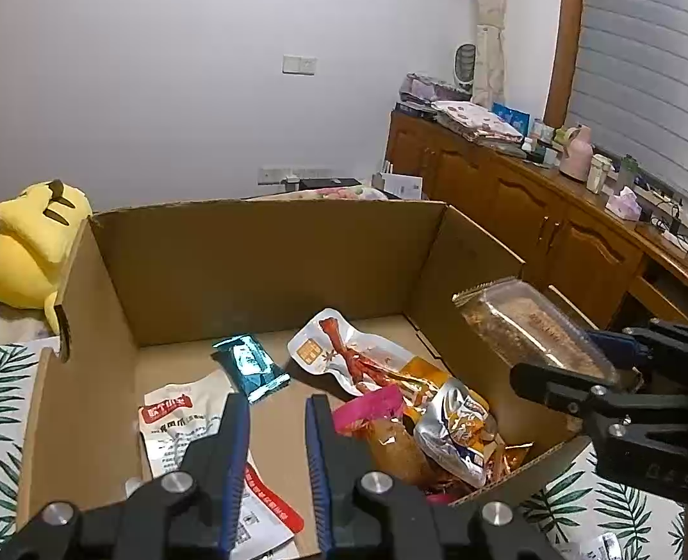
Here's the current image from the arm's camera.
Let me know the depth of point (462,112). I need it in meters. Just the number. 1.7
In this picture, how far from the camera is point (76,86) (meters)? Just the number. 1.3
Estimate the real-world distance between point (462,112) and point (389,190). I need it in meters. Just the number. 0.6
